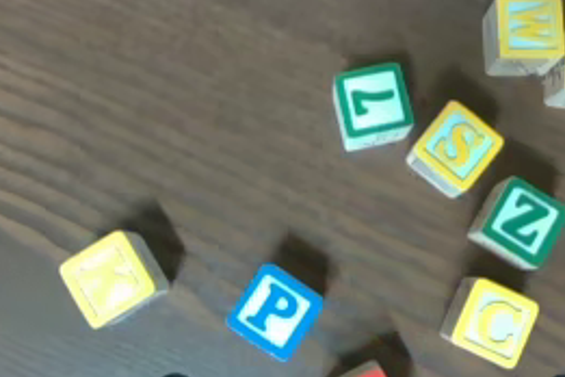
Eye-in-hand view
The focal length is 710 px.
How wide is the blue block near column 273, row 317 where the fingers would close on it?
3.0 centimetres
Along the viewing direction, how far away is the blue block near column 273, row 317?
29.2 centimetres
